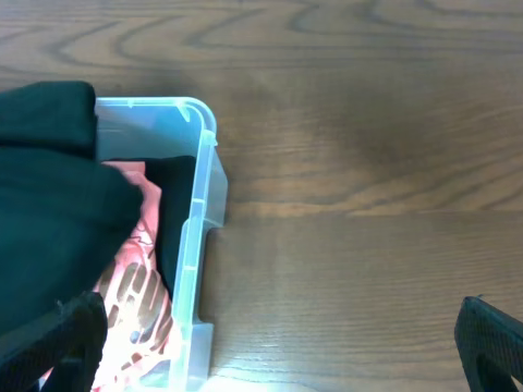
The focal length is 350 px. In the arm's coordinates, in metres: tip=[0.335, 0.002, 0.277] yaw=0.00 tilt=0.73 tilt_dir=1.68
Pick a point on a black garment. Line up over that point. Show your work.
Black garment: at (11, 186)
Going straight down, the gripper lands at: (309, 308)
Offset right in the picture ≈ -0.233 m
Offset up in the picture ≈ 0.092 m
Picture right, in the arm's axes = (cos(yaw), sin(yaw)) = (cos(0.00), sin(0.00)) = (1.000, 0.000)
Picture up, in the arm's axes = (-sin(yaw), cos(yaw)) = (0.000, 1.000)
Move = offset right × picture right + offset up × picture up = -0.233 × (1.000, 0.000) + 0.092 × (0.000, 1.000) = (-0.233, 0.092) m
New position = tip + move = (0.335, 0.002) + (-0.233, 0.092) = (0.102, 0.094) m
Length of the move = √((-0.233)² + 0.092²) = 0.251 m
Lined up before moving (within 0.02 m)? 0.251 ≥ 0.02, so no
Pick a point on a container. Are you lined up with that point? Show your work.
Container: at (197, 218)
Going straight down, the gripper lands at: (309, 308)
Offset right in the picture ≈ -0.079 m
Offset up in the picture ≈ 0.066 m
Picture right, in the arm's axes = (cos(yaw), sin(yaw)) = (cos(0.00), sin(0.00)) = (1.000, 0.000)
Picture up, in the arm's axes = (-sin(yaw), cos(yaw)) = (0.000, 1.000)
Move = offset right × picture right + offset up × picture up = -0.079 × (1.000, 0.000) + 0.066 × (0.000, 1.000) = (-0.079, 0.066) m
New position = tip + move = (0.335, 0.002) + (-0.079, 0.066) = (0.256, 0.068) m
Length of the move = √((-0.079)² + 0.066²) = 0.103 m
Lined up (within 0.02 m)? 0.103 ≥ 0.02, so no
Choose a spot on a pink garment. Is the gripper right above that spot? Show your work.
Pink garment: at (137, 294)
Going straight down, the gripper lands at: (309, 308)
Offset right in the picture ≈ -0.146 m
Offset up in the picture ≈ 0.011 m
Picture right, in the arm's axes = (cos(yaw), sin(yaw)) = (cos(0.00), sin(0.00)) = (1.000, 0.000)
Picture up, in the arm's axes = (-sin(yaw), cos(yaw)) = (0.000, 1.000)
Move = offset right × picture right + offset up × picture up = -0.146 × (1.000, 0.000) + 0.011 × (0.000, 1.000) = (-0.146, 0.011) m
New position = tip + move = (0.335, 0.002) + (-0.146, 0.011) = (0.189, 0.013) m
Length of the move = √((-0.146)² + 0.011²) = 0.146 m
Lined up (within 0.02 m)? 0.146 ≥ 0.02, so no
